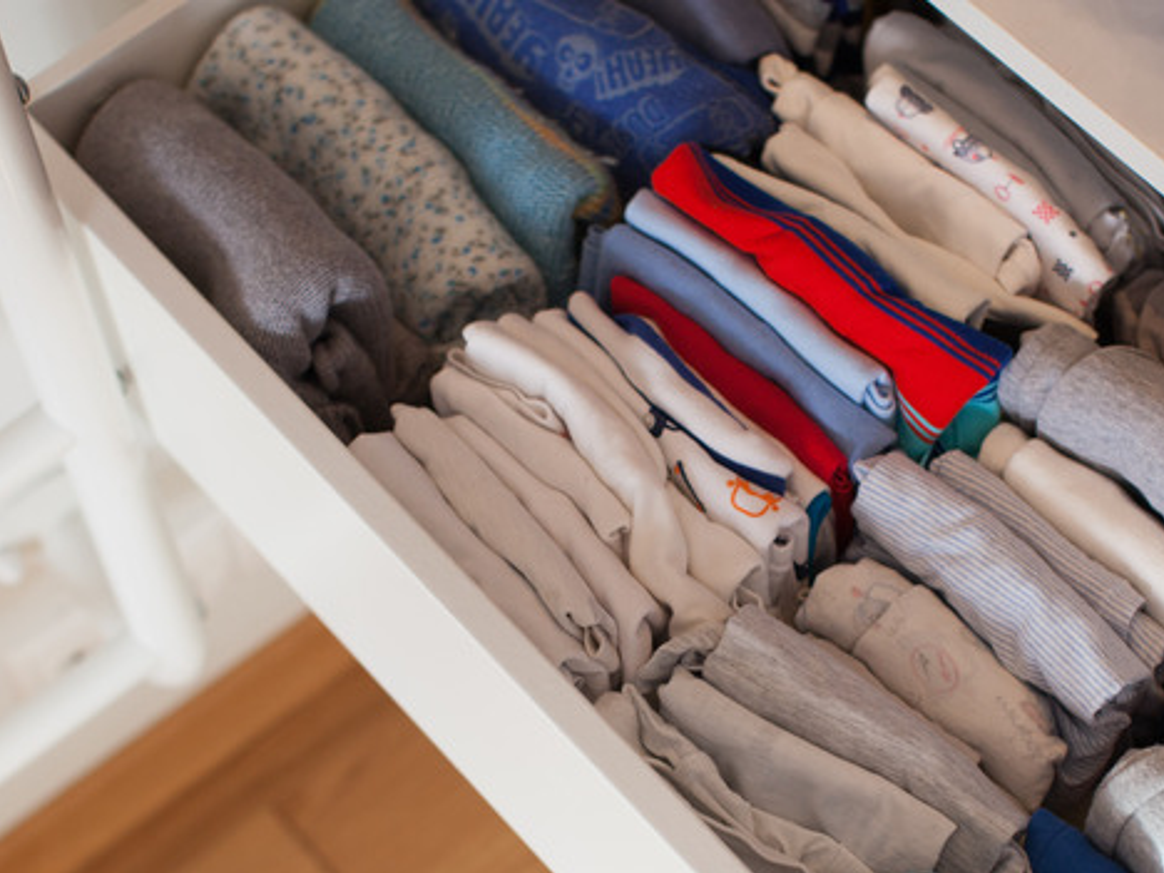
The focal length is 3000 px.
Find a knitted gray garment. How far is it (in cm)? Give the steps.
Position in the image: (257, 252)
Opposite edges: (108, 100), (396, 399)
Apparent size = sqrt((396 - 108)^2 + (399 - 100)^2) = 415 px
Actual size ≈ 19.3 cm
Distance from the camera = focal length * actual size / apparent size = 3000 * 19.3 / 415 = 139.5 cm
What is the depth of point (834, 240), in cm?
140.9
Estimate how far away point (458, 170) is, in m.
1.454
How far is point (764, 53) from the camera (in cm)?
151.6
